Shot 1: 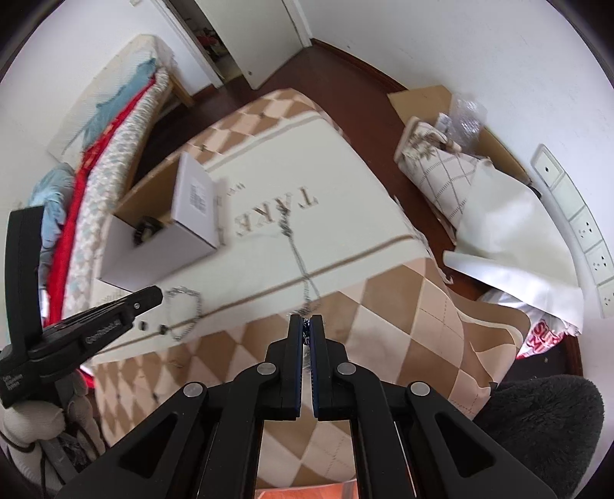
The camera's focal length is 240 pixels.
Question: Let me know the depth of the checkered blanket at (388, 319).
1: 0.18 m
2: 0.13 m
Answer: 1: 0.18 m

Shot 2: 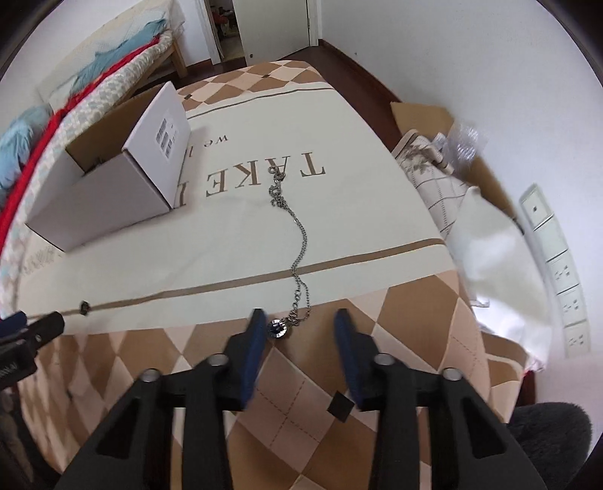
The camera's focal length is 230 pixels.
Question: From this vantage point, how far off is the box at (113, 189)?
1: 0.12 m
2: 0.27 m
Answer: 1: 0.12 m

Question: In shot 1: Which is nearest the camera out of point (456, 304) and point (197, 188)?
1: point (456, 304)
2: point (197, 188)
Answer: 1: point (456, 304)

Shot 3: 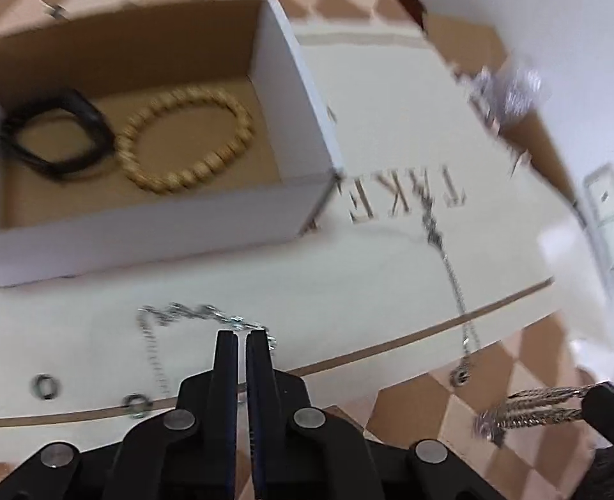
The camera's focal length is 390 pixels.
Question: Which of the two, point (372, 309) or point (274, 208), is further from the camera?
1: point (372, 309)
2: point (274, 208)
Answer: 1: point (372, 309)

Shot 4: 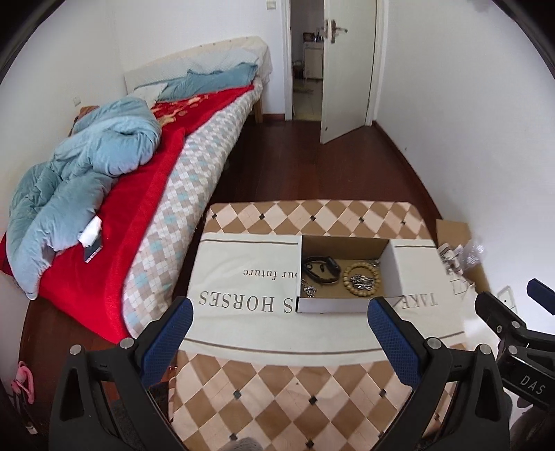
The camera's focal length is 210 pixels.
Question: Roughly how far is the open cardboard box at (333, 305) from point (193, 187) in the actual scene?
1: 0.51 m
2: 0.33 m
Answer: 1: 0.51 m

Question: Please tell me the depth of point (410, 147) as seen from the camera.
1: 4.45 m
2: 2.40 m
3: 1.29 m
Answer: 3: 1.29 m

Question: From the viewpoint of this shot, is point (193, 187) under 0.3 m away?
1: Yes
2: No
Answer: 2: No

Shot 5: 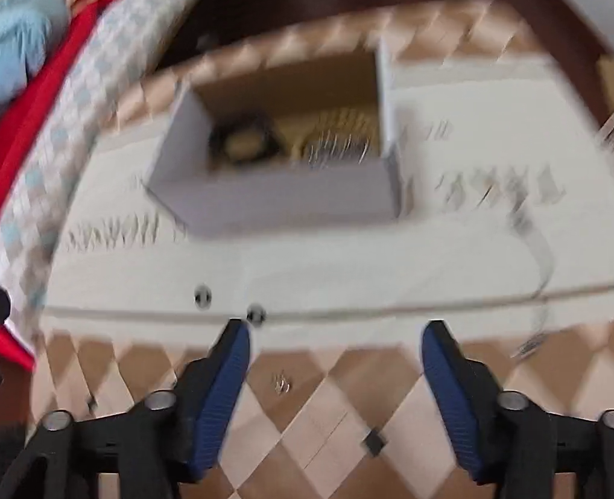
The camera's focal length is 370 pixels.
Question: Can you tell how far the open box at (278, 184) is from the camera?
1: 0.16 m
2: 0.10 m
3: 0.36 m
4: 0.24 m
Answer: 4: 0.24 m

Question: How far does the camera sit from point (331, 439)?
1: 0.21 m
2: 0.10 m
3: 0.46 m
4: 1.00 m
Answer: 1: 0.21 m

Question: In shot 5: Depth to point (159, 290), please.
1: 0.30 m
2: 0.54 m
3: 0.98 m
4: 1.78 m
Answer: 1: 0.30 m

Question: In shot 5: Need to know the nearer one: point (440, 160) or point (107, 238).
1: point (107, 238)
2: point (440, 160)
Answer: 2: point (440, 160)

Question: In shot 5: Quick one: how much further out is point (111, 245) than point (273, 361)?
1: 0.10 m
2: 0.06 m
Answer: 1: 0.10 m

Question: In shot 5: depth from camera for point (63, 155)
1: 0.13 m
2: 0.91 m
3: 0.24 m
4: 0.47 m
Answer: 4: 0.47 m

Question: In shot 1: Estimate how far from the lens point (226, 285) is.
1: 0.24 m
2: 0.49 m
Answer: 1: 0.24 m

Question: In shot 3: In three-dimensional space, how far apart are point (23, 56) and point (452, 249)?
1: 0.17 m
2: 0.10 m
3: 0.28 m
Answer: 3: 0.28 m

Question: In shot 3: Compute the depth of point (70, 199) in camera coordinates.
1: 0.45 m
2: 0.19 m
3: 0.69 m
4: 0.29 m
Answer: 2: 0.19 m

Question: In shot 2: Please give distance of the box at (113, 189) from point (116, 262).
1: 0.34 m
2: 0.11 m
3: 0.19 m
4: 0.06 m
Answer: 4: 0.06 m

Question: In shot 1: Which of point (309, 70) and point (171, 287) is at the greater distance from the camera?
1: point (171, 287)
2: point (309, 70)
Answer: 2: point (309, 70)

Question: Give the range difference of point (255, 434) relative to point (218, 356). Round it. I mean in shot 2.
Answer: 0.03 m

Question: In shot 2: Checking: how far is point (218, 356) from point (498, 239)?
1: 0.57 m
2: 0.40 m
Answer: 1: 0.57 m

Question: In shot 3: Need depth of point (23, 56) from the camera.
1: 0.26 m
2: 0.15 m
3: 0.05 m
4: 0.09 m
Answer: 2: 0.15 m

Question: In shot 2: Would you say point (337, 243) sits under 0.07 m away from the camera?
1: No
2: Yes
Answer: 1: No

